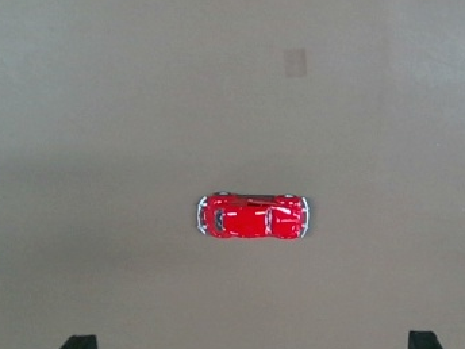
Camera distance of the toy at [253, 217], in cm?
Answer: Depth: 53.4 cm.
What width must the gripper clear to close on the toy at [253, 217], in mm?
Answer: My estimate is 43 mm.
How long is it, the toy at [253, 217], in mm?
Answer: Roughly 118 mm.
